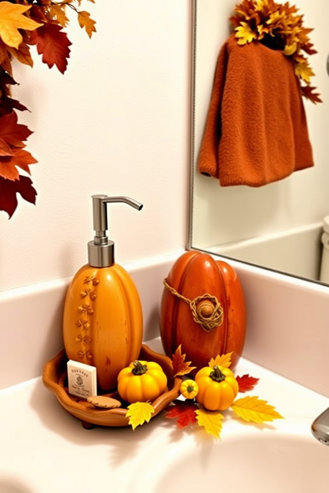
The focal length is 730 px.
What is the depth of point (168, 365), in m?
0.818
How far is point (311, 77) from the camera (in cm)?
102.6
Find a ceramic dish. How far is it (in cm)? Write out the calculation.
Location: (101, 414)
Opposite edges: (49, 389), (178, 388)
Size in pixels = sqrt((178 - 49)**2 + (389 - 388)**2) = 129 px
Actual size ~ 13.4 cm
Depth = focal length * actual size / size in pixels = 730 * 13.4 / 129 = 75.8 cm
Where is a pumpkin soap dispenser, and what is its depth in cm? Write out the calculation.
Location: (103, 307)
Opposite edges: (103, 196), (103, 390)
Size in pixels = 390 - 196 = 194 px
Actual size ~ 21.0 cm
Depth = focal length * actual size / size in pixels = 730 * 21.0 / 194 = 79.0 cm
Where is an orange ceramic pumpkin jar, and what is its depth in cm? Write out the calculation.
Location: (202, 310)
Opposite edges: (195, 252), (207, 365)
Size in pixels = sqrt((207 - 195)**2 + (365 - 252)**2) = 114 px
Actual size ~ 13.0 cm
Depth = focal length * actual size / size in pixels = 730 * 13.0 / 114 = 83.2 cm
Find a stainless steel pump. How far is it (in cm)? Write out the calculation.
Location: (100, 228)
Opposite edges: (96, 266), (112, 196)
Size in pixels = sqrt((112 - 96)**2 + (266 - 196)**2) = 72 px
Actual size ~ 7.8 cm
Depth = focal length * actual size / size in pixels = 730 * 7.8 / 72 = 79.1 cm
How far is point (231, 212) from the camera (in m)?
1.032
